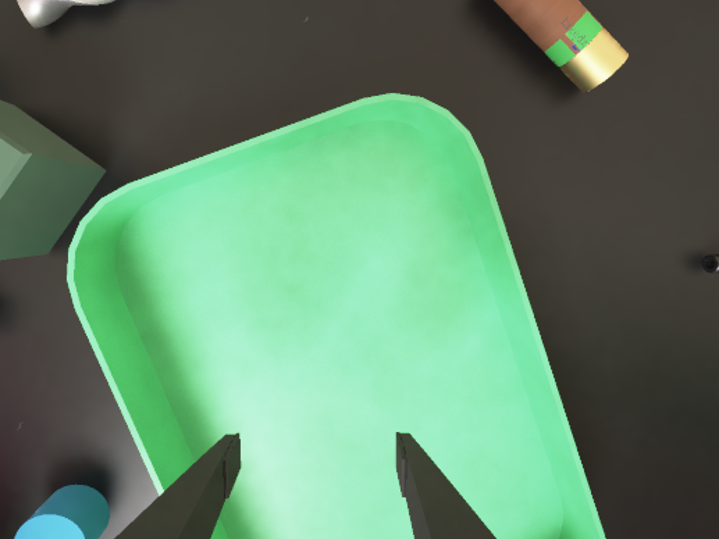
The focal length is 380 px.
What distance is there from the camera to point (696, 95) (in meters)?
0.190

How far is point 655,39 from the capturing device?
0.606 ft

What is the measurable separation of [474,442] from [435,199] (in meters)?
0.124

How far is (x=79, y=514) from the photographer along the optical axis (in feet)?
0.568

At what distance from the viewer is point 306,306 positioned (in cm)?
18.2

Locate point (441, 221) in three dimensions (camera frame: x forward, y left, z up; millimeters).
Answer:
(183, -39, 23)

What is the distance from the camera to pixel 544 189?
0.621 ft

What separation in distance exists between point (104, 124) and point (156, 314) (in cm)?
9.0

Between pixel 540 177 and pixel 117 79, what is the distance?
0.203 meters

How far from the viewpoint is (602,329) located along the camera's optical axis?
20.2 centimetres

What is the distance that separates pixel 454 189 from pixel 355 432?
5.07 inches

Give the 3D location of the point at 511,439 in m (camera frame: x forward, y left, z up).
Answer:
(0.202, -0.077, -0.086)

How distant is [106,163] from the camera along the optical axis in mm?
168

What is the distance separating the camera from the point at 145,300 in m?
0.175
